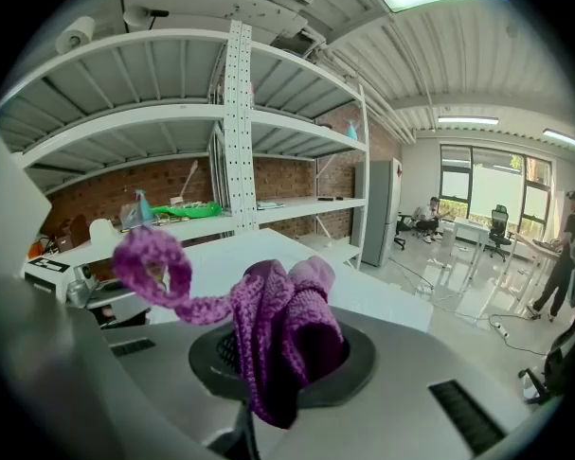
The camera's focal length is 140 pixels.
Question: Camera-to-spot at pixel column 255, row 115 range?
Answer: 18.8 inches

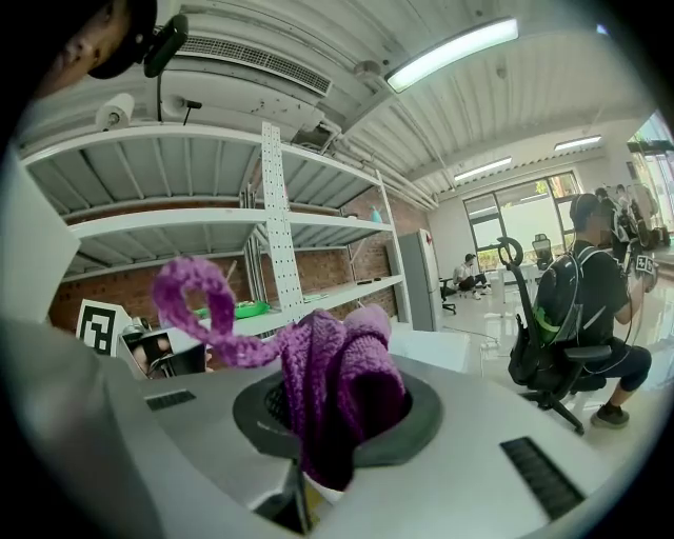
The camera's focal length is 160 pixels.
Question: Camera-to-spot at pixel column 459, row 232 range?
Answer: 141.5 inches

